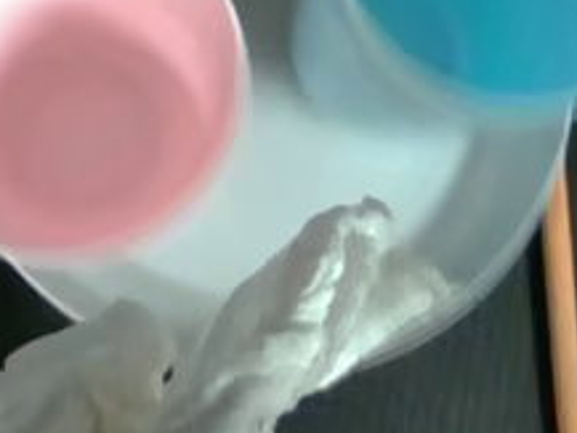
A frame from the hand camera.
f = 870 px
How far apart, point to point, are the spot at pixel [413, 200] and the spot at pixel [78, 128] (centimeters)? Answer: Approx. 10.4cm.
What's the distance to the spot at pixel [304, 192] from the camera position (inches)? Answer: Approx. 10.6in.
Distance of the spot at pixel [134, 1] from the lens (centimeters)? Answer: Approx. 18.6cm.
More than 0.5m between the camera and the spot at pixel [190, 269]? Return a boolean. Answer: False
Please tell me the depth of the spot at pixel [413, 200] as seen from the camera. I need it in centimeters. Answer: Approx. 27.3cm.
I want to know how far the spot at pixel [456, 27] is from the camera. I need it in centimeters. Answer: Approx. 26.6cm.
